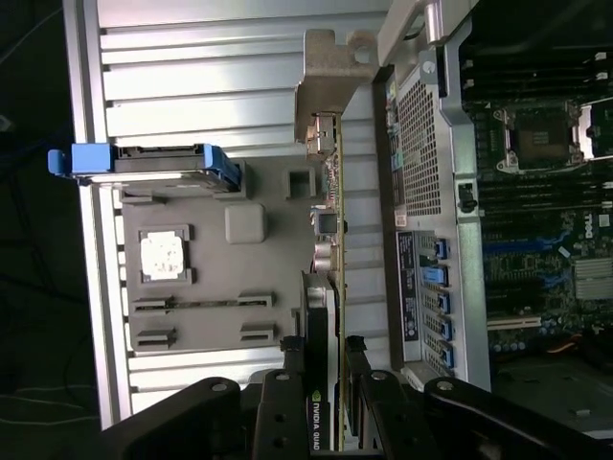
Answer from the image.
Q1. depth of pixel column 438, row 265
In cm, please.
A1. Roughly 29.4 cm

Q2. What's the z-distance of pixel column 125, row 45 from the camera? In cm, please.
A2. Roughly 41.4 cm

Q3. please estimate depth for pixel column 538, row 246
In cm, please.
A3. Roughly 40.9 cm

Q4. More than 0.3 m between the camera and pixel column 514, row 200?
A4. Yes

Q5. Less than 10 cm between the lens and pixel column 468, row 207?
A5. No

